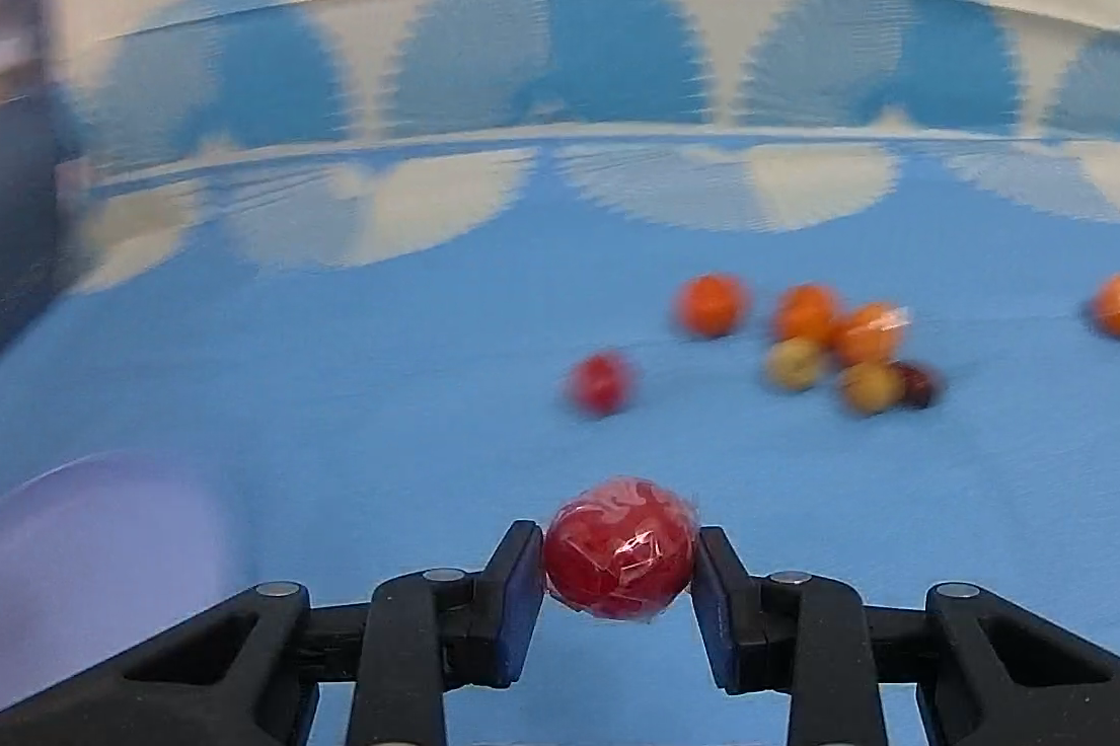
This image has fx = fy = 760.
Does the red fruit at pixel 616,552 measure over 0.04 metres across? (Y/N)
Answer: N.
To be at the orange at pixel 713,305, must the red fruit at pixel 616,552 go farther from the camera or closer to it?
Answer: farther
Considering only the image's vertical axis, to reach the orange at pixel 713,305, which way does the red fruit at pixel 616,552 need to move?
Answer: up
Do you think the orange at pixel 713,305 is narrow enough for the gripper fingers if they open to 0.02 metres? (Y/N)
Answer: N.
